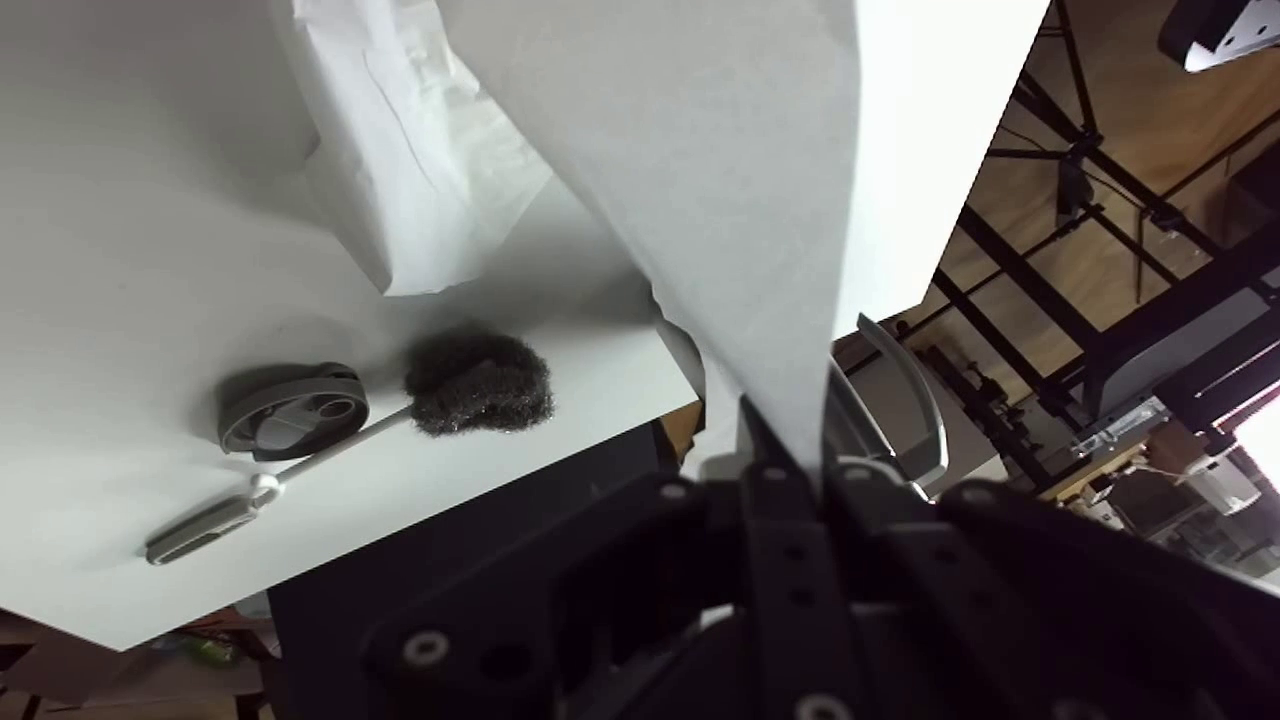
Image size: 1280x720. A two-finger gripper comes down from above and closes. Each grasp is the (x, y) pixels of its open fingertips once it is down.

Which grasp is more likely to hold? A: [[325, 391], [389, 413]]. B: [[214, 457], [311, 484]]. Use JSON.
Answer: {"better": "B", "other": "finger_hits_object"}

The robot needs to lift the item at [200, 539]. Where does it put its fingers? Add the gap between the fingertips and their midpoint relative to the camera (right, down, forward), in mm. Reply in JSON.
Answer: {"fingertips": [[231, 462], [296, 481]], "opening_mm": 54, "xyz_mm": [-261, 75, 507]}

